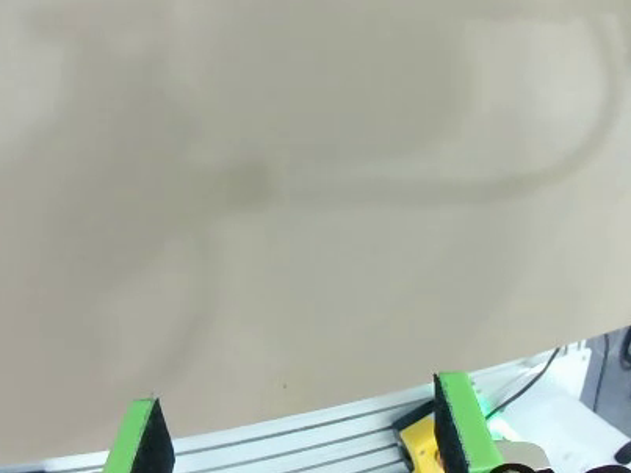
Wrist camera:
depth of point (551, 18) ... 44 cm
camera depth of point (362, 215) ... 41 cm
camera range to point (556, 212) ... 50 cm
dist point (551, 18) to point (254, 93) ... 27 cm
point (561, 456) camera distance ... 63 cm
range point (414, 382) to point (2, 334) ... 34 cm
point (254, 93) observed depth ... 35 cm
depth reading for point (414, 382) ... 48 cm
